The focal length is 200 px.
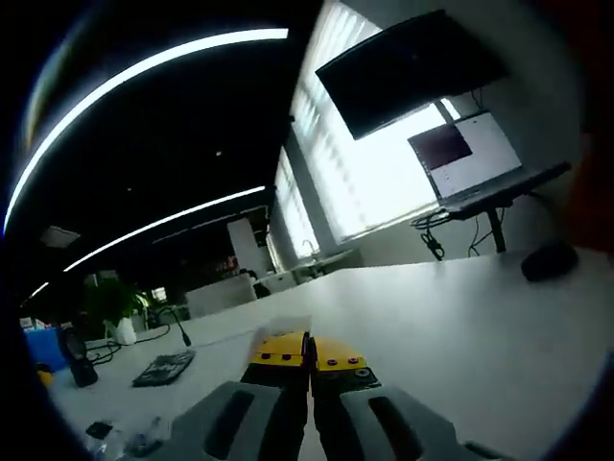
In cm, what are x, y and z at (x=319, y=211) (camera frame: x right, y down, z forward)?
(0.9, -30.3, 244.6)

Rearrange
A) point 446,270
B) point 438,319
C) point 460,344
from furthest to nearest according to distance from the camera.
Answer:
point 446,270 > point 438,319 > point 460,344

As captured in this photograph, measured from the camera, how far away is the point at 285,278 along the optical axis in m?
3.00

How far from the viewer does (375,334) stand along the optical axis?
0.831 ft

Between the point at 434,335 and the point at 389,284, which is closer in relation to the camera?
the point at 434,335

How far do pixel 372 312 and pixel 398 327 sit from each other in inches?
3.74

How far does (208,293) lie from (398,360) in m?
1.17

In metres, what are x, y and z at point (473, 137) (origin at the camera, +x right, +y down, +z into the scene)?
(0.489, -0.314, 0.448)

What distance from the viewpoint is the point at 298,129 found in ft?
7.65

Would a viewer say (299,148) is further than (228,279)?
Yes

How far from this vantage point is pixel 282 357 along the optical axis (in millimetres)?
80

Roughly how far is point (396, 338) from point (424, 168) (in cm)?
53.2

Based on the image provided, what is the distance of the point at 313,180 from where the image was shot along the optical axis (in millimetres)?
2342

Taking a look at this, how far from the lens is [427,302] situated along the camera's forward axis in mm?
284

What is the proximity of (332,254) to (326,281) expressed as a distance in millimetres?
1586

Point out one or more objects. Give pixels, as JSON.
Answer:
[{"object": "clear sheet packet", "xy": [284, 327]}]

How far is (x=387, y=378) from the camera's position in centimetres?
15.2

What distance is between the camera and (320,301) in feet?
1.84
